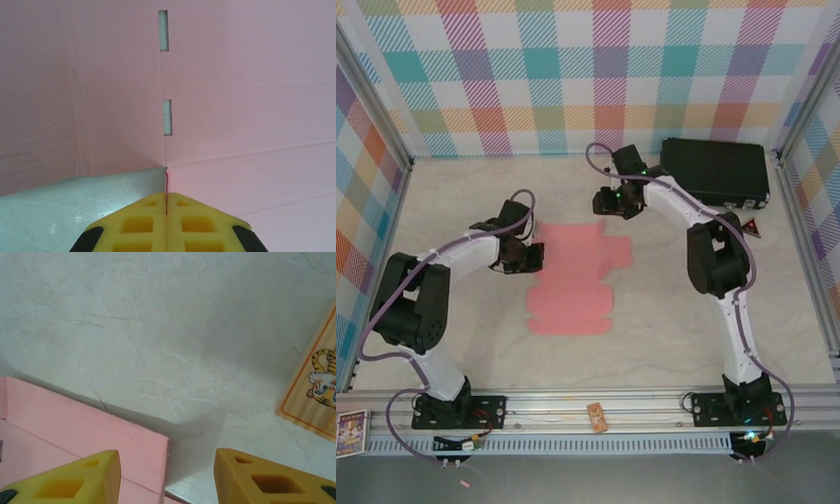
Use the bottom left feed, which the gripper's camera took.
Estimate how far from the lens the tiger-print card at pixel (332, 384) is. 0.105 meters
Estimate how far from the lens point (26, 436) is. 0.196 meters
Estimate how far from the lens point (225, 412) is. 0.137 meters
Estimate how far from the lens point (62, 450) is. 0.182 meters
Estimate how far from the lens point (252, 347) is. 0.130 meters
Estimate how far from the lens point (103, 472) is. 0.073 meters
